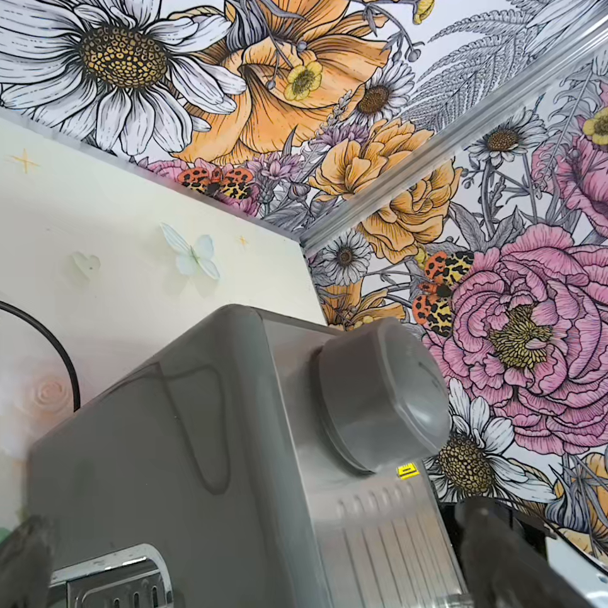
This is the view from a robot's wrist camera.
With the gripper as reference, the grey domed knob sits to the right.
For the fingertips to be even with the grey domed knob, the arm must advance 11.4 cm.
